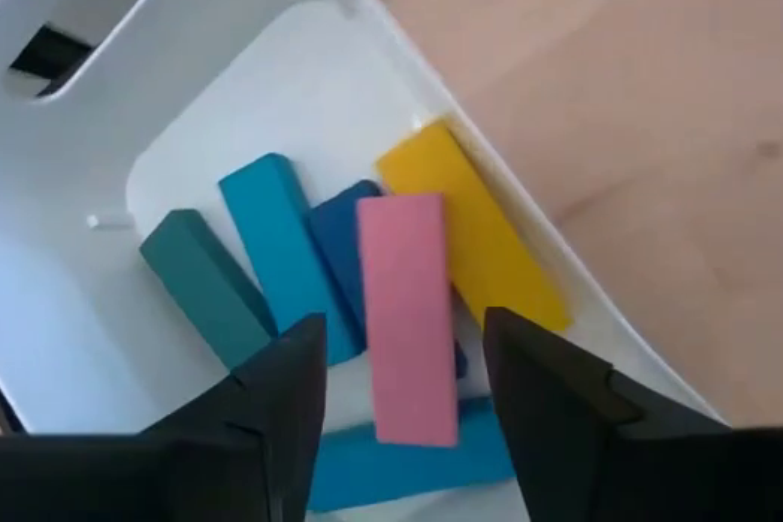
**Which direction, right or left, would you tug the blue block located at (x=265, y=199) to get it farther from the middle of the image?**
Left

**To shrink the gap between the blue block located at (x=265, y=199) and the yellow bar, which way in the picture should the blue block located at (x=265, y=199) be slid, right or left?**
Right

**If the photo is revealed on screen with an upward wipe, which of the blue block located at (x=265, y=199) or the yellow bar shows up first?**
The yellow bar

